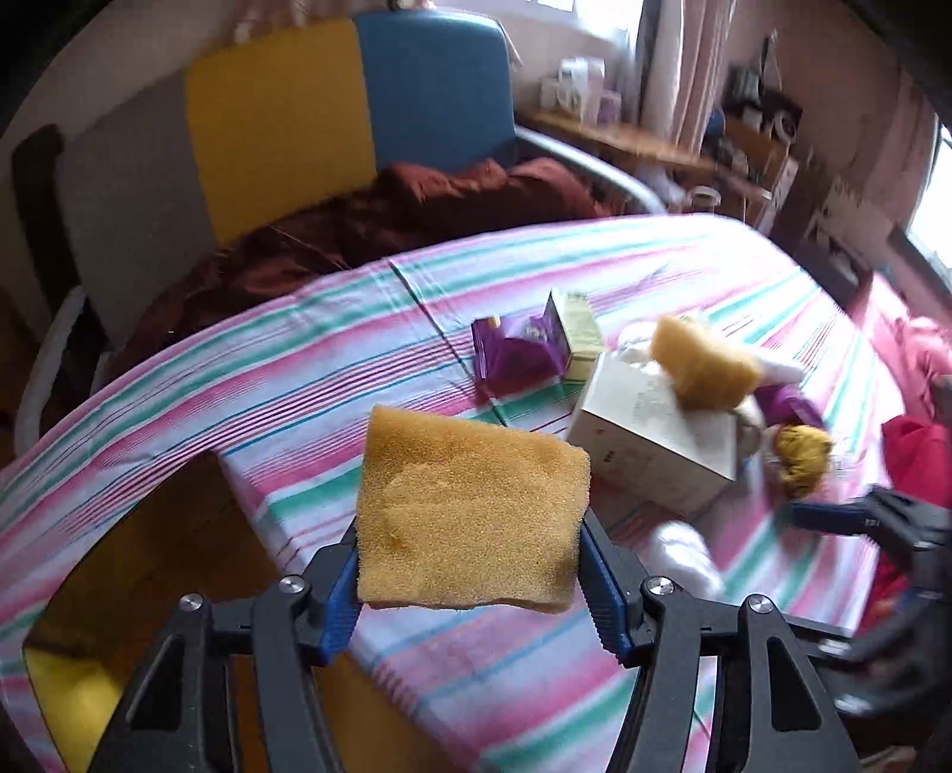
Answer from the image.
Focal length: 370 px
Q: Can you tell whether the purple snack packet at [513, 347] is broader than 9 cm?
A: no
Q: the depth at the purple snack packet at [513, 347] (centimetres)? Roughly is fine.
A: 24
